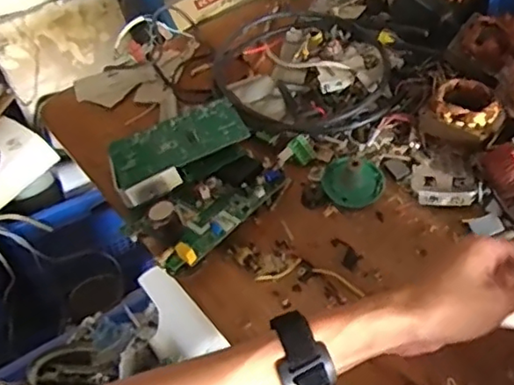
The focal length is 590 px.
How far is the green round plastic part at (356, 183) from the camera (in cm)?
64.2
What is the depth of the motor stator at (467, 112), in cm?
67.7
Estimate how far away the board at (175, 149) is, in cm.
66.5
